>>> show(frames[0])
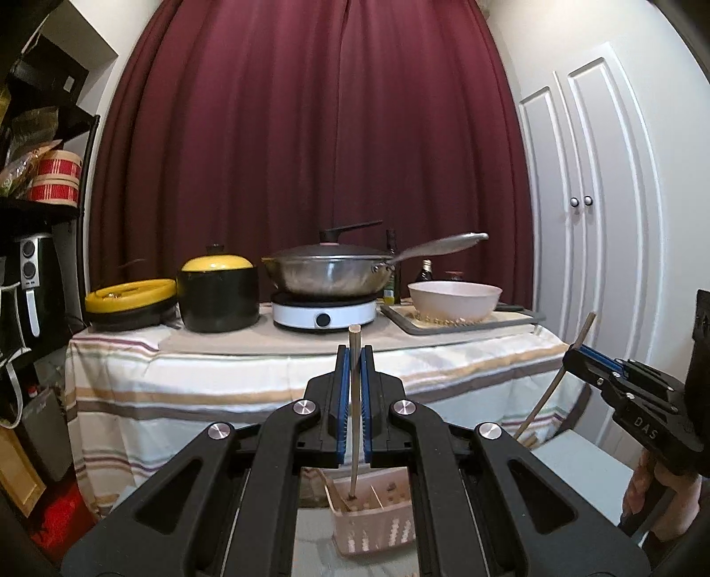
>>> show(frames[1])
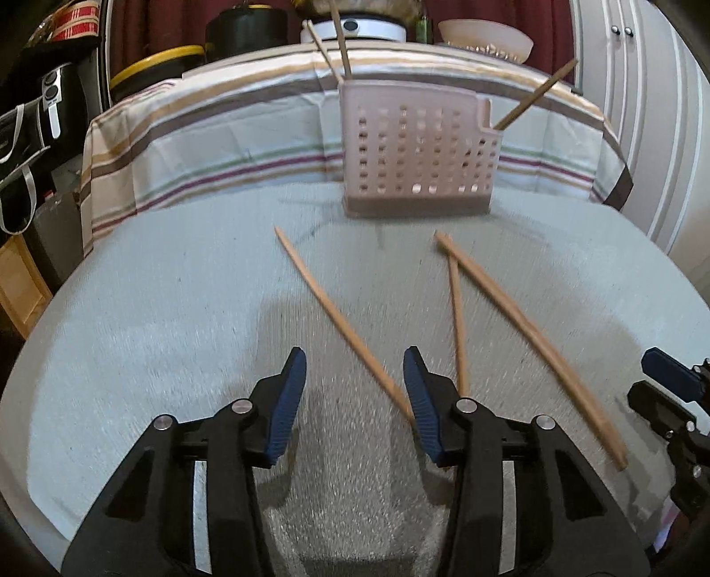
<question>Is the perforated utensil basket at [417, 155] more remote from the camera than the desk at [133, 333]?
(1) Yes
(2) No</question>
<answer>(1)</answer>
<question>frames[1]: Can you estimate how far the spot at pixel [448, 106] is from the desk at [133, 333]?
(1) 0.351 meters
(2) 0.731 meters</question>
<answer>(1)</answer>
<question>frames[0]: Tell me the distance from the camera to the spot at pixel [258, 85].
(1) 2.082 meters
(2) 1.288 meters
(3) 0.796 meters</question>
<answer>(3)</answer>
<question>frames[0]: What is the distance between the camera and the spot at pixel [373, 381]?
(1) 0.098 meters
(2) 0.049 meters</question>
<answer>(1)</answer>
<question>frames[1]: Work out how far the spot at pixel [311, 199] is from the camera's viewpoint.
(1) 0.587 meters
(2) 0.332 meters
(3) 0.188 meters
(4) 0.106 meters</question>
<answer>(2)</answer>
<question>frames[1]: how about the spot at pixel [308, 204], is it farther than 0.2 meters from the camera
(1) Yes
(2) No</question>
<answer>(1)</answer>
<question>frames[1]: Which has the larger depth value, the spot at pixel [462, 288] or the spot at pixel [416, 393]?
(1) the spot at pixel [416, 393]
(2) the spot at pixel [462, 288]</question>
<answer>(2)</answer>
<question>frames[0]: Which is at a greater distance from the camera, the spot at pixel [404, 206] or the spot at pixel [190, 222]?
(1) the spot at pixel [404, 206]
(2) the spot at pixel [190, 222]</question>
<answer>(1)</answer>
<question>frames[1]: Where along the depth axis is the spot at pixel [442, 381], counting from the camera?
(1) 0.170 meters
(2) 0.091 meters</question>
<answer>(2)</answer>
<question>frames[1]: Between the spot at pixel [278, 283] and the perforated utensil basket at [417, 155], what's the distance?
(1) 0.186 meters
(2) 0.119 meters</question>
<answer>(1)</answer>
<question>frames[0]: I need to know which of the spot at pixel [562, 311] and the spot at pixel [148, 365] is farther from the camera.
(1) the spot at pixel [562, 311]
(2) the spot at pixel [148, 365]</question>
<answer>(1)</answer>
